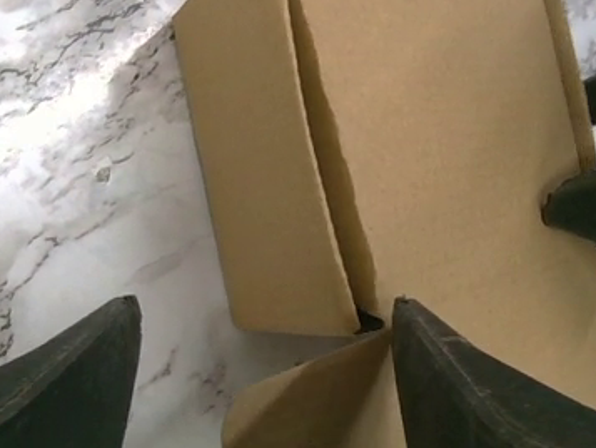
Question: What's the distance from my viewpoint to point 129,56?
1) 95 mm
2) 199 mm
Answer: 2) 199 mm

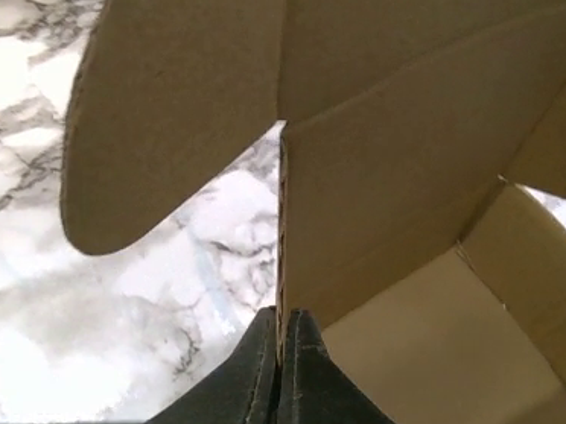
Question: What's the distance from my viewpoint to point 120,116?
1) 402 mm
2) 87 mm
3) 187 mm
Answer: 2) 87 mm

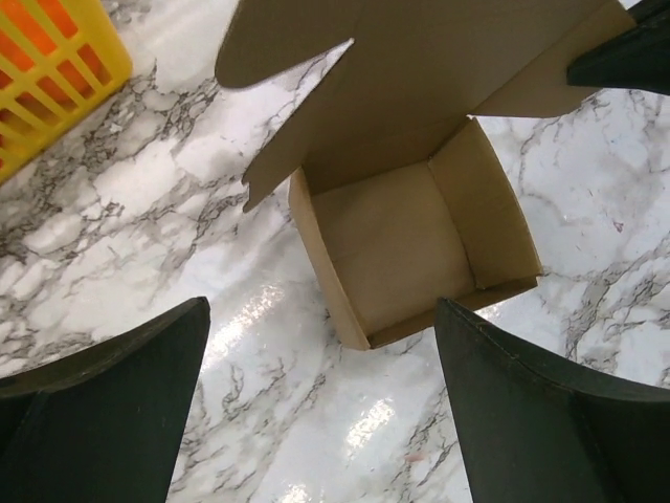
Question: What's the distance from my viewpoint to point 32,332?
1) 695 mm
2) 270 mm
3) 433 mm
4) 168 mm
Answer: 2) 270 mm

